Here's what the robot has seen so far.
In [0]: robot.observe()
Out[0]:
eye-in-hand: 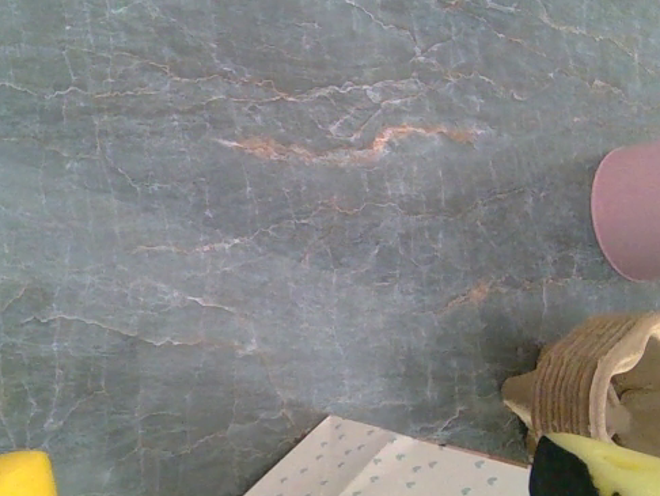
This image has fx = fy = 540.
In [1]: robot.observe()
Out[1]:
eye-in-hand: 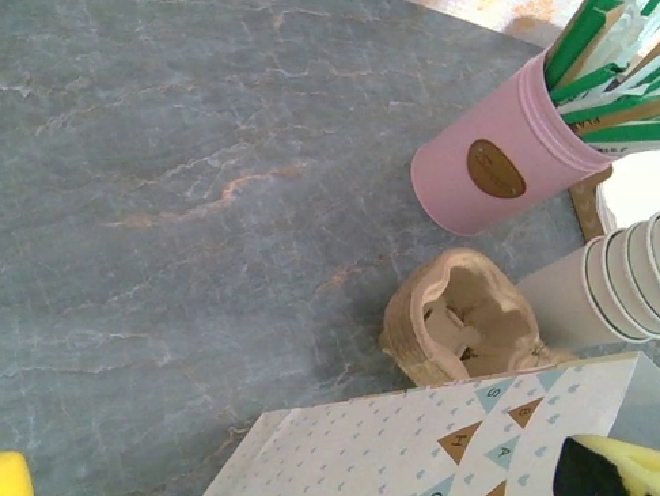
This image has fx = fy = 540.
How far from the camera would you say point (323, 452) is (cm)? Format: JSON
{"estimate_cm": 24}
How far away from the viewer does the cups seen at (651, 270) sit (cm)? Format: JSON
{"estimate_cm": 38}
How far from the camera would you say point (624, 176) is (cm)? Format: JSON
{"estimate_cm": 63}
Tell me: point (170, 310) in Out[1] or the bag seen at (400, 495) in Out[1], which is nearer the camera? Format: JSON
{"estimate": "bag seen at (400, 495) in Out[1]"}
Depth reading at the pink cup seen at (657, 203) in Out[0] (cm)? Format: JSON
{"estimate_cm": 37}
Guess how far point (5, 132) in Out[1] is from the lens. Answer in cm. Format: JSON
{"estimate_cm": 35}
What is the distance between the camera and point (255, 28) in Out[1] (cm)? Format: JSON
{"estimate_cm": 50}
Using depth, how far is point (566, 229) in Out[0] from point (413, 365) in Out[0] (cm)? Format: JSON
{"estimate_cm": 17}
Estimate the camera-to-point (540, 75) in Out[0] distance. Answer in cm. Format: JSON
{"estimate_cm": 40}
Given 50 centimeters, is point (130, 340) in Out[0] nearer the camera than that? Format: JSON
{"estimate": true}
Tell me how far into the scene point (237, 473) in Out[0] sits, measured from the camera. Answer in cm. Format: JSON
{"estimate_cm": 25}
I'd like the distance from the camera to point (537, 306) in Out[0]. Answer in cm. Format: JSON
{"estimate_cm": 37}
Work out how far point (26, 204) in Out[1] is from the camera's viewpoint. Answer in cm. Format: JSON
{"estimate_cm": 34}
